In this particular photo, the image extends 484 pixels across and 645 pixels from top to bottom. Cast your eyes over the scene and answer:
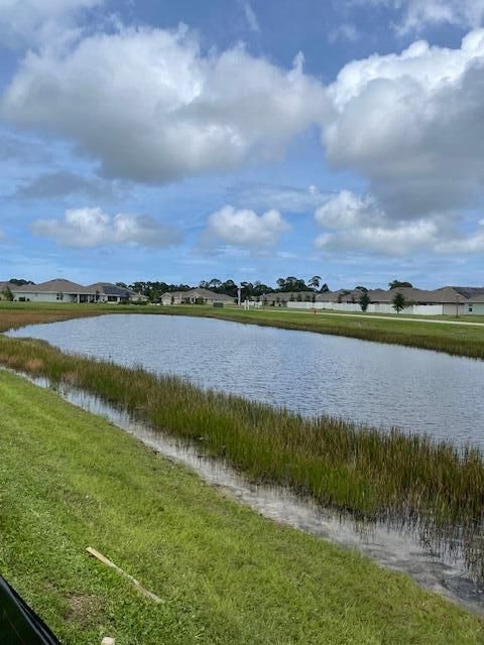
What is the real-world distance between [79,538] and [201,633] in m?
1.77

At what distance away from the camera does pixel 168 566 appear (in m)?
5.59

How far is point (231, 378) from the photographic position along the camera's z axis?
1001 inches

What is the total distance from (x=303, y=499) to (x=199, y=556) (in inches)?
172

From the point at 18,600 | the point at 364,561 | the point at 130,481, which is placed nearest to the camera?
the point at 18,600

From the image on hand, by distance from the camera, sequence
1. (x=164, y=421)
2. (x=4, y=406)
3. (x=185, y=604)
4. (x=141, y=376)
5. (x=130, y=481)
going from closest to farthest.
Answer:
(x=185, y=604), (x=130, y=481), (x=4, y=406), (x=164, y=421), (x=141, y=376)

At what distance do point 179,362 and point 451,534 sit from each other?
2275cm

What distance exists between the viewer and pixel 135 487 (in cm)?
841

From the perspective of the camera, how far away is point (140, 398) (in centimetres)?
1844

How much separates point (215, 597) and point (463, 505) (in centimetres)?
621

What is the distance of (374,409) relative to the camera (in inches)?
777

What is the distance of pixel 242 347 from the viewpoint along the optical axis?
135ft

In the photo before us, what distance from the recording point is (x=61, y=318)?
6950 centimetres

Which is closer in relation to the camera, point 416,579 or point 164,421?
point 416,579

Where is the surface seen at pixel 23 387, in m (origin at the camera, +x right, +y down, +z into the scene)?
(-6.54, 1.95, 17.27)

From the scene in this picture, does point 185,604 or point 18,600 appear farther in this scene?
point 185,604

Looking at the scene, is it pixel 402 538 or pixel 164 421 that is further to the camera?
pixel 164 421

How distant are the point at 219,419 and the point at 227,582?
8796 mm

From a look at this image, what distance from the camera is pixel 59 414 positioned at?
526 inches

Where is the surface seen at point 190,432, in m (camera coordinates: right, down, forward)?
(-1.31, 2.79, 14.54)

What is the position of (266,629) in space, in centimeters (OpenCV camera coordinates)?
(21, 259, 487)

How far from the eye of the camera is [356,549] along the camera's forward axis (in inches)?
323

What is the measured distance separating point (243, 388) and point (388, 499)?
1311 cm
